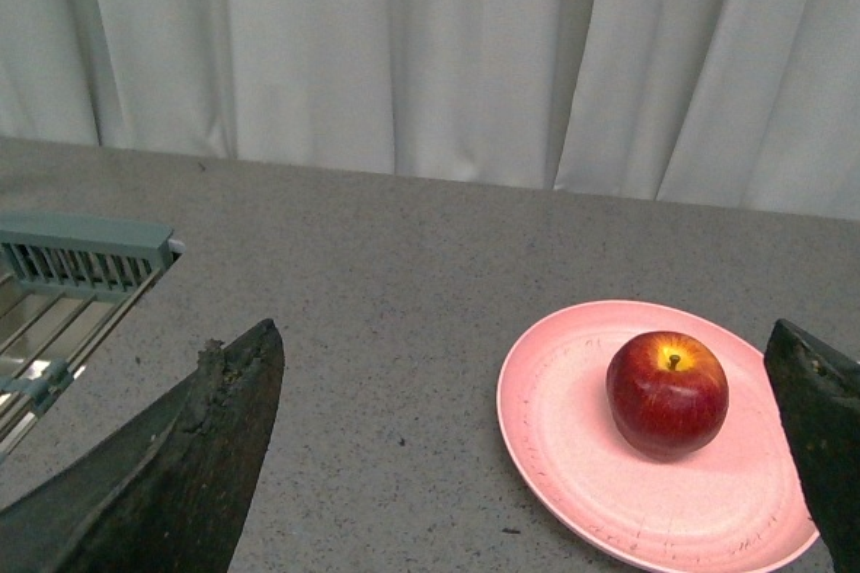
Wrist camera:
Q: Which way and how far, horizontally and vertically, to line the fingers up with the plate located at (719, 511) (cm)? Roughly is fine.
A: Right 15 cm / down 27 cm
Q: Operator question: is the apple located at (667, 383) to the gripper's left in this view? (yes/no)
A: No
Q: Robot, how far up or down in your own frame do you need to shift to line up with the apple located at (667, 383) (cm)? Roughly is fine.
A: Down 20 cm
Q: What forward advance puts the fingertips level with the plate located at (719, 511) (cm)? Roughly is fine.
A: Around 15 cm
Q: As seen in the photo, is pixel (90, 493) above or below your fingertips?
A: Below
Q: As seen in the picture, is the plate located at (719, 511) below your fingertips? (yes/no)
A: Yes
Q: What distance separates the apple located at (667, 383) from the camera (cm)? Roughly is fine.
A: Around 37 cm
